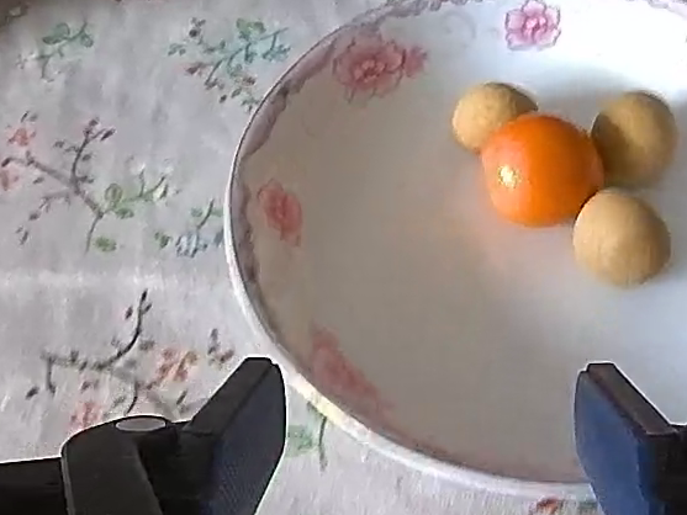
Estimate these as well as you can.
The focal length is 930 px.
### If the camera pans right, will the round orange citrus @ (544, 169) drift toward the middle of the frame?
yes

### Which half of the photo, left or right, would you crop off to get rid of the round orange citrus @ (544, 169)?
right

